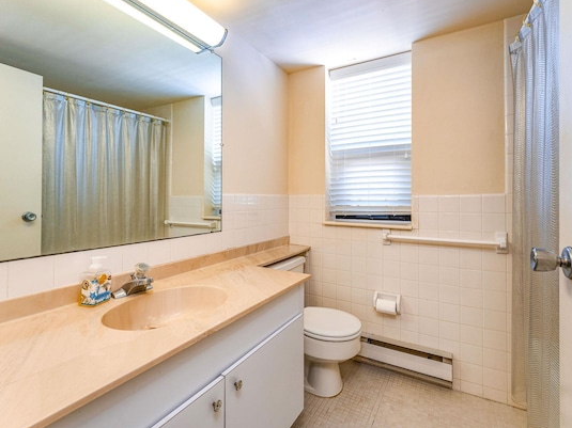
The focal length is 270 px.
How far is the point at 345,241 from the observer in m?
2.05

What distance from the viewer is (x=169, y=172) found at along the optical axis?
144cm

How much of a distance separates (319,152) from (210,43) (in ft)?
3.47

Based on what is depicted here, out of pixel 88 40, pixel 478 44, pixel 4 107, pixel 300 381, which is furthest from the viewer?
pixel 478 44

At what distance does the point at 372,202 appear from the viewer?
6.67 feet

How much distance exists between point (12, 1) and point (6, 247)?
2.65 feet

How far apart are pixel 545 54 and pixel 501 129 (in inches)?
19.7

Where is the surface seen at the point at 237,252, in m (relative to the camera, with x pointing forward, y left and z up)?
(1.76, 0.30, -0.25)

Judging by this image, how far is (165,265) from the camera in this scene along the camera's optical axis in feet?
4.35

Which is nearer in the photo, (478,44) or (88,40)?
(88,40)

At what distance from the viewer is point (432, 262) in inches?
68.9

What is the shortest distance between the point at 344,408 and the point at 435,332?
0.74 meters

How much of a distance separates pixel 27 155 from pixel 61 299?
0.51m

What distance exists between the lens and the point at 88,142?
1.11 meters

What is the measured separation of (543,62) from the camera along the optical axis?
113 cm

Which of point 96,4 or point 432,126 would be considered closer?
point 96,4

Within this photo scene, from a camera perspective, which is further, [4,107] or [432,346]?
[432,346]

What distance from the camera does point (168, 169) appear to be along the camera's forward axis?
144 cm

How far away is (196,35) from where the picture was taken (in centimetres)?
137

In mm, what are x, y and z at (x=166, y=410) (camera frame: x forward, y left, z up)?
(733, 316, -521)

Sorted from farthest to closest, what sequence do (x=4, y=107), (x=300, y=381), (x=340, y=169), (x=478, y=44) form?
1. (x=340, y=169)
2. (x=478, y=44)
3. (x=300, y=381)
4. (x=4, y=107)

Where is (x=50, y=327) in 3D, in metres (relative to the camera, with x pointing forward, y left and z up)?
(0.83, 0.70, -0.34)

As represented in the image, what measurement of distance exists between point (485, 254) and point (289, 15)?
1779 mm
